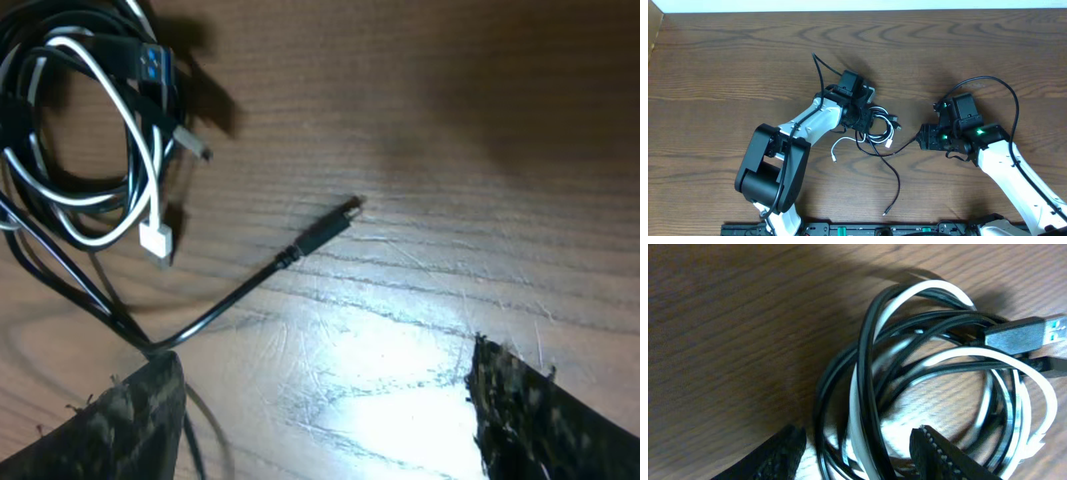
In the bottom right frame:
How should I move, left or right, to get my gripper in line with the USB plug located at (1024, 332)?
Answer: Right
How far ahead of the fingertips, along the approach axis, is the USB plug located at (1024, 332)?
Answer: 0.016 meters
